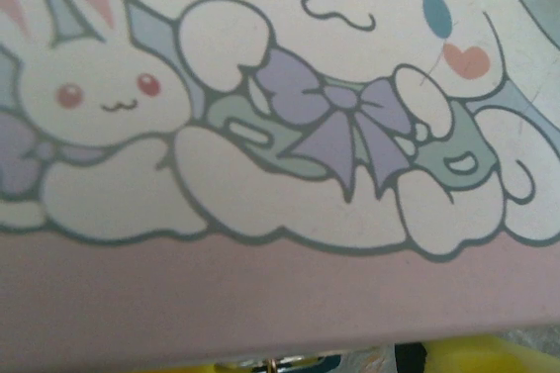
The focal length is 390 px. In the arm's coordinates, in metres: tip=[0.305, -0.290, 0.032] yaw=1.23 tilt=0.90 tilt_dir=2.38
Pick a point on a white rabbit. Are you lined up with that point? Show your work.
White rabbit: at (93, 91)
Where the gripper would land, going straight down: (316, 333)
Offset right in the picture ≈ -0.050 m
Offset up in the picture ≈ 0.022 m
Picture right, in the arm's axes = (cos(yaw), sin(yaw)) = (cos(1.23), sin(1.23)) = (0.334, 0.942)
Picture up, in the arm's axes = (-sin(yaw), cos(yaw)) = (-0.942, 0.334)
Move = offset right × picture right + offset up × picture up = -0.050 × (0.334, 0.942) + 0.022 × (-0.942, 0.334) = (-0.037, -0.040) m
Target = tip + move = (0.305, -0.290) + (-0.037, -0.040) = (0.268, -0.330) m
Distance to move = √((-0.037)² + (-0.040)²) = 0.054 m
Lined up (within 0.02 m)? 0.054 ≥ 0.02, so no
